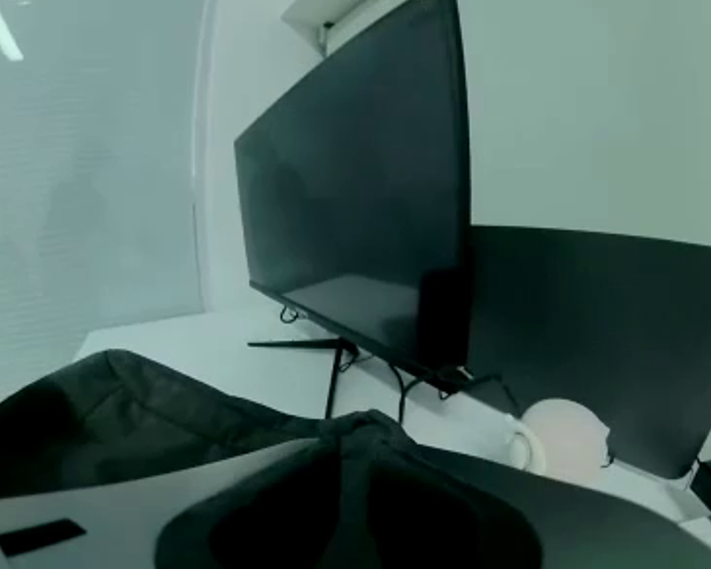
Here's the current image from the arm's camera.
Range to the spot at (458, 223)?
About 22 centimeters
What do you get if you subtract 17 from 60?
43
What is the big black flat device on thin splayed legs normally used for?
It is used to display images or video from a computer.
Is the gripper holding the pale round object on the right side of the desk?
No, the gripper isn't holding it.
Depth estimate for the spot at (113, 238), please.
About 67 centimeters
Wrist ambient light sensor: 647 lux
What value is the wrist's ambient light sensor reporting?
647 lux
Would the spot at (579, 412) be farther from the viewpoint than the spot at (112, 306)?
Nope
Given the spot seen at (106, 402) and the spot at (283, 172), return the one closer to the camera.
The spot seen at (106, 402)
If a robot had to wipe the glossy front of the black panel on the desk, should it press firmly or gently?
Gently
